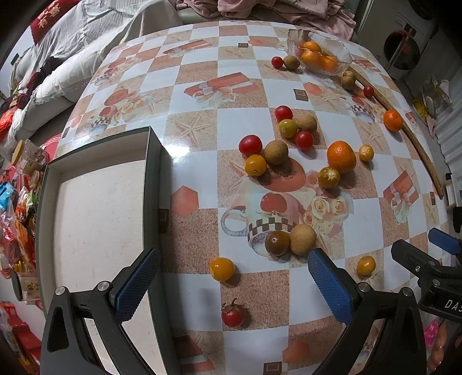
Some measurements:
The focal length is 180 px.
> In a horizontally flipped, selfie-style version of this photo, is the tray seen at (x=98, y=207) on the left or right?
right
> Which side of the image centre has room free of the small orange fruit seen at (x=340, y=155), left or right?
left
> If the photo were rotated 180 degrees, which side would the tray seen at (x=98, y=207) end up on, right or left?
right
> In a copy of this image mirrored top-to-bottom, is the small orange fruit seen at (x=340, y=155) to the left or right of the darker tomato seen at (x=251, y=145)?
right
